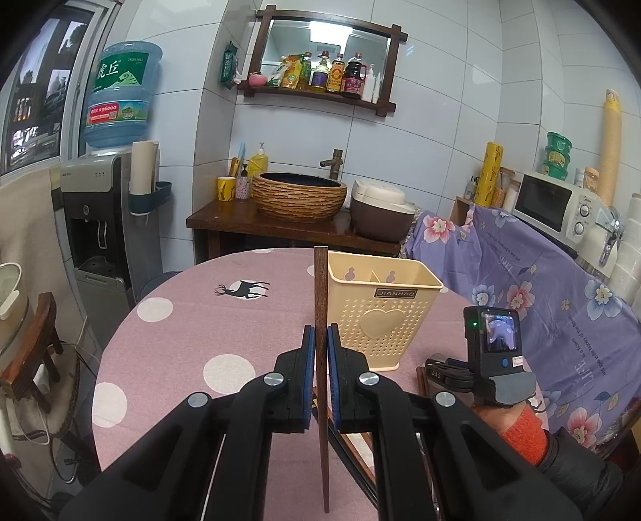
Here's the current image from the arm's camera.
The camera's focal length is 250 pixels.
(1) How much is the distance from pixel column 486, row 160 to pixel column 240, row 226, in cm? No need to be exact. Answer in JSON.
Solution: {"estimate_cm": 121}
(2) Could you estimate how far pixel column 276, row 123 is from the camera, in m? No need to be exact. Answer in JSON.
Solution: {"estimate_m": 1.04}
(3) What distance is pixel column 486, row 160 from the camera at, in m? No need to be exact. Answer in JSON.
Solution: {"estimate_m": 0.97}
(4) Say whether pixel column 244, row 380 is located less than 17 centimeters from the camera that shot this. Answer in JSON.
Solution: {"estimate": false}
